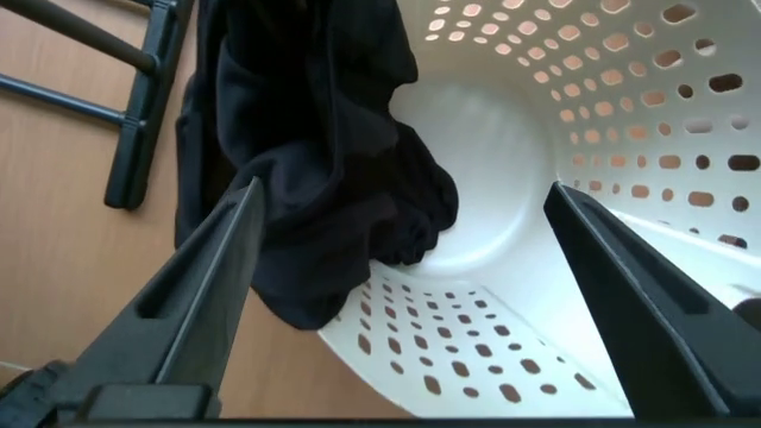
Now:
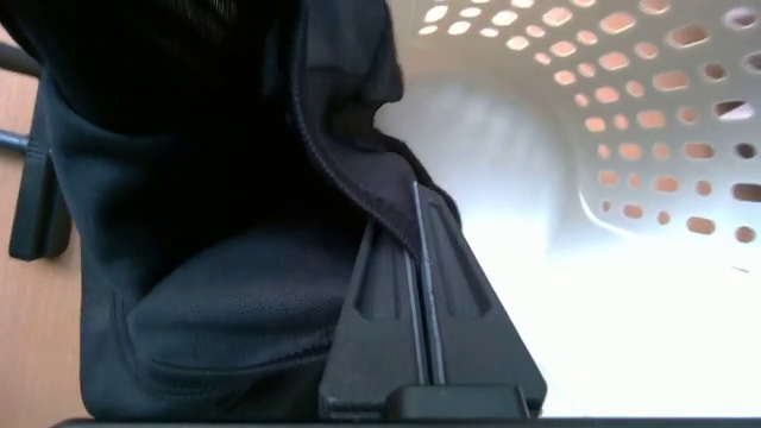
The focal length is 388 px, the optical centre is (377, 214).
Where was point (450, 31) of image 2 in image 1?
[450, 38]
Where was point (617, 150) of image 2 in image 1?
[583, 136]
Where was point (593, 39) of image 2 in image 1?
[556, 46]
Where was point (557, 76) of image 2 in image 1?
[535, 76]
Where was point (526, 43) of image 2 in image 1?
[509, 49]
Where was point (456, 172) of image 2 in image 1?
[456, 155]
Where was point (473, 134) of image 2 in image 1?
[472, 124]
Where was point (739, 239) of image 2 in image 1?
[665, 200]
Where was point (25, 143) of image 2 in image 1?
[123, 117]
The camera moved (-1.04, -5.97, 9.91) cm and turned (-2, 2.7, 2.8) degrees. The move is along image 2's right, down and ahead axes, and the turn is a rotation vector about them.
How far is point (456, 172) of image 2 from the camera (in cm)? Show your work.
In image 1: (456, 155)
Lens distortion: small
Without the rotation = (456, 155) rotated by (2, -2.7, -2.8) degrees = (434, 138)
Shift in y = 138 - 172 = -34 px
Pixels from centre = 138 - 214 = -76 px
Depth = (focal length × move down - pixels from centre × move ahead) / shift = (388 × (-5.97) - (-76) × 9.91) / (-34) = (-2316.36 - (-753.16)) / (-34) = -1563.2 / (-34) = 46.0 cm
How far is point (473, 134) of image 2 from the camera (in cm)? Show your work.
In image 1: (472, 124)
Lens distortion: small
Without the rotation = (472, 124) rotated by (2, -2.7, -2.8) degrees = (449, 106)
Shift in y = 106 - 134 = -28 px
Pixels from centre = 106 - 214 = -108 px
Depth = (focal length × move down - pixels from centre × move ahead) / shift = (388 × (-5.97) - (-108) × 9.91) / (-28) = (-2316.36 - (-1070.28)) / (-28) = -1246.08 / (-28) = 44.5 cm
